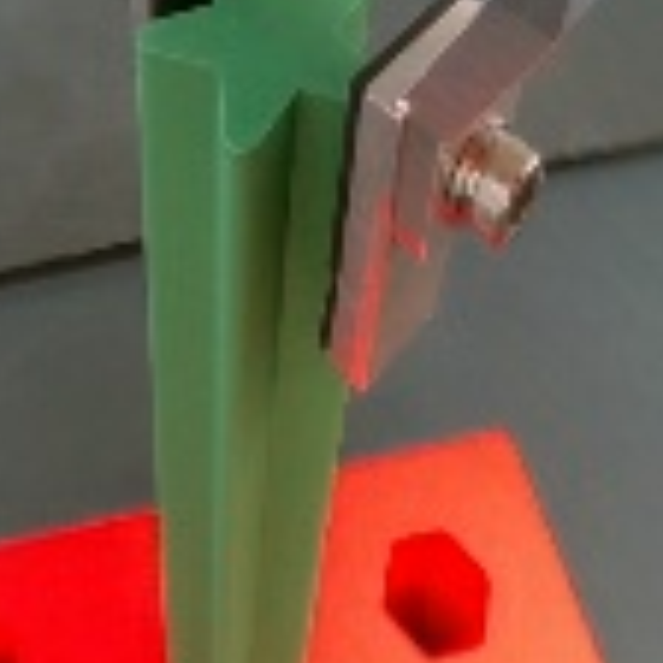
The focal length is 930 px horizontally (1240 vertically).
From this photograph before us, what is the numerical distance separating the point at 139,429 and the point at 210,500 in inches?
8.35

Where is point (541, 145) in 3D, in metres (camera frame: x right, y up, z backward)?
(0.104, 0.070, -0.489)

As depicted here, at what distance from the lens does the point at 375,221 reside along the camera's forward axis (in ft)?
0.388

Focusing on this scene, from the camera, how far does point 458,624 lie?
319mm

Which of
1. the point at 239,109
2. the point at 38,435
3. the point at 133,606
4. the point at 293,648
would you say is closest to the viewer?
the point at 239,109

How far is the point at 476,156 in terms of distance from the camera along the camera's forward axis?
0.112m

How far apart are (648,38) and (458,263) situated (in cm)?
13.7

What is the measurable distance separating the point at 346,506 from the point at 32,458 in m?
0.133

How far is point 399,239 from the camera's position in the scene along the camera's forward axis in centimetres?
11.9

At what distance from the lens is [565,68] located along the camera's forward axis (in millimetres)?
480

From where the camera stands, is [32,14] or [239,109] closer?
[239,109]

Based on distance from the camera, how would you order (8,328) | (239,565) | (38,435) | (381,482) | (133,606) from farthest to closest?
(8,328), (38,435), (381,482), (133,606), (239,565)

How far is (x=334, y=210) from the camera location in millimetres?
132

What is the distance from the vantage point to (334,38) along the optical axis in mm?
131

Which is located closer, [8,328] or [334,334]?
[334,334]

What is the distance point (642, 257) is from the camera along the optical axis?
1.538 feet

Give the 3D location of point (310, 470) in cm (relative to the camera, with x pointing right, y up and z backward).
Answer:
(-0.4, -1.9, -16.5)

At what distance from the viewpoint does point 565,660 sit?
0.293 metres

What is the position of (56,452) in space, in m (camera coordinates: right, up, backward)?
(-0.110, -0.036, -0.361)

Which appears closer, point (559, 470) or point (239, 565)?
point (239, 565)

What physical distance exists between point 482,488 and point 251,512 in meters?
0.166

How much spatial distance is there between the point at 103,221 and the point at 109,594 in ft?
0.551
